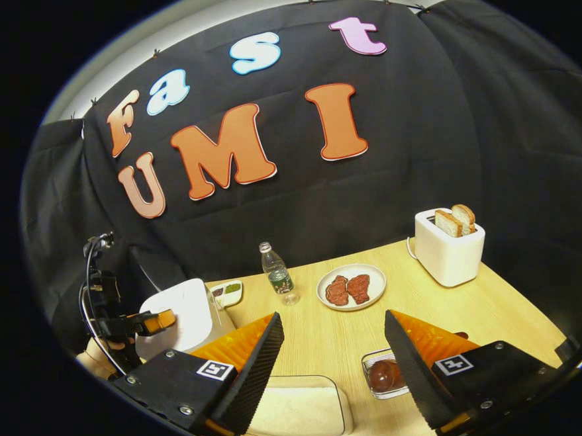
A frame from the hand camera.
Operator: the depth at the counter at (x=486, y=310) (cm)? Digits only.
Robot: 25.8
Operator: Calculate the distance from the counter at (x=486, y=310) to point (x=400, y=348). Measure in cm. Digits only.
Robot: 40.7
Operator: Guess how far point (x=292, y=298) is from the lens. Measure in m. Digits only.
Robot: 0.578
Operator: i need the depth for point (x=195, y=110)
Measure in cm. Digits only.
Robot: 62.9
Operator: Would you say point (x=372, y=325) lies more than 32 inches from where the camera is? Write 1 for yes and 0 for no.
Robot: 0
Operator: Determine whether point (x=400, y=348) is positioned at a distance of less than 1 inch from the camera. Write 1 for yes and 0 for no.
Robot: 0
